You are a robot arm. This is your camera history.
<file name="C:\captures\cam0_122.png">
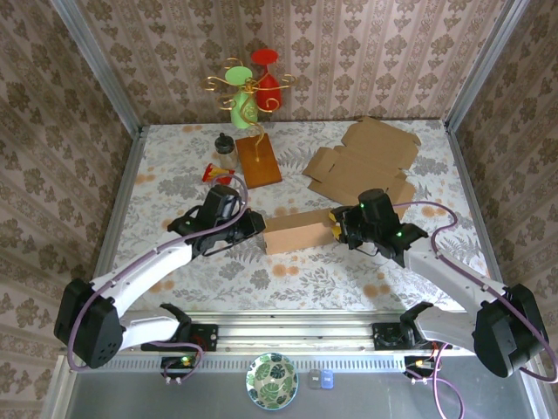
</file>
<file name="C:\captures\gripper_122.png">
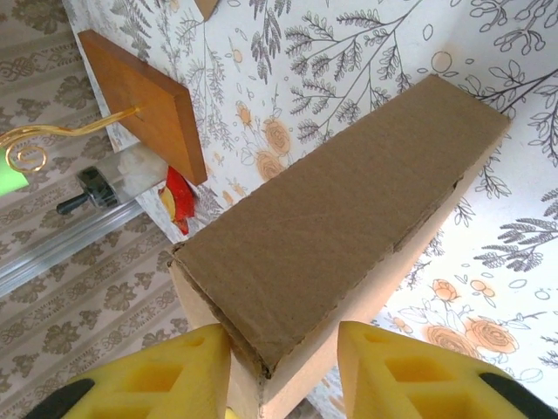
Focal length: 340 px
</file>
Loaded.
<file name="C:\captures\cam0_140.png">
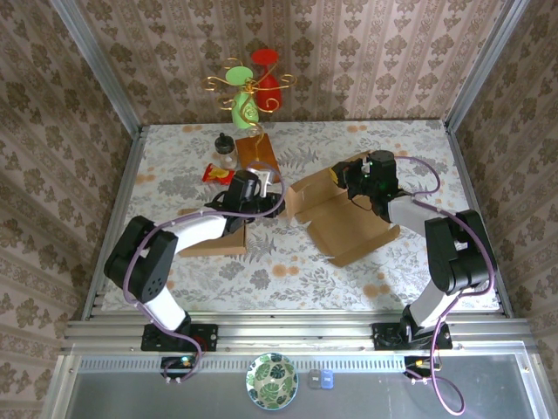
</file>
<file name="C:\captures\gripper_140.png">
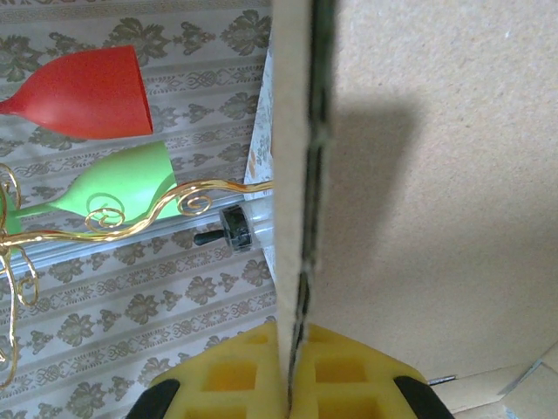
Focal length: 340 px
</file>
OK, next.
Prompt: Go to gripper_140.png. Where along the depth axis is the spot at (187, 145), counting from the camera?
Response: Approximately 60.7 centimeters

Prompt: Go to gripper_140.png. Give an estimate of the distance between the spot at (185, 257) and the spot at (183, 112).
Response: Approximately 40.4 centimeters

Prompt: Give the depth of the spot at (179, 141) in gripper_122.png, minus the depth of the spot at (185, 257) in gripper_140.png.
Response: -45.7 centimeters

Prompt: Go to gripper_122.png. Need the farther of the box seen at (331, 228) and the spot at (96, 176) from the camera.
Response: The spot at (96, 176)

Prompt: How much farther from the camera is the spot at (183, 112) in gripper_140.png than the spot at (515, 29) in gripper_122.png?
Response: 40.4 centimeters

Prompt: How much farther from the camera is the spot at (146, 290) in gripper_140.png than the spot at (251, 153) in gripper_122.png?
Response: 47.0 centimeters

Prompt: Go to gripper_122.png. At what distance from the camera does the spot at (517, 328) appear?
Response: Approximately 19.7 centimeters

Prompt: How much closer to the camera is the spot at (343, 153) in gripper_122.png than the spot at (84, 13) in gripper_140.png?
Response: 22.8 centimeters

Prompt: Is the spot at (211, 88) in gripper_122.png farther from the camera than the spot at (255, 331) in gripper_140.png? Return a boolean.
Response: True

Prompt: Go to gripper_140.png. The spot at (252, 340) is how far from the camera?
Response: Approximately 8.0 centimeters

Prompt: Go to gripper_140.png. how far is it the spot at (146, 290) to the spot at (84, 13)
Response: Approximately 59.2 centimeters

